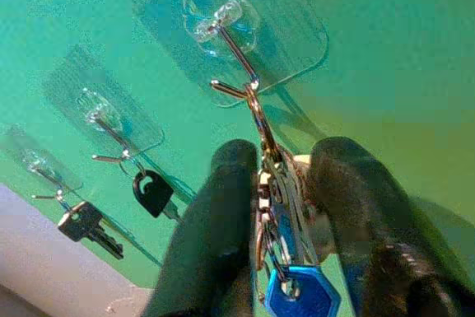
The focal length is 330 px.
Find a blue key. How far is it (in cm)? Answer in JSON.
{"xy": [309, 312], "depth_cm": 9.6}
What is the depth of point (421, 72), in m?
0.103
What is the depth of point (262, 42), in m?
0.115
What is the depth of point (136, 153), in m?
0.188
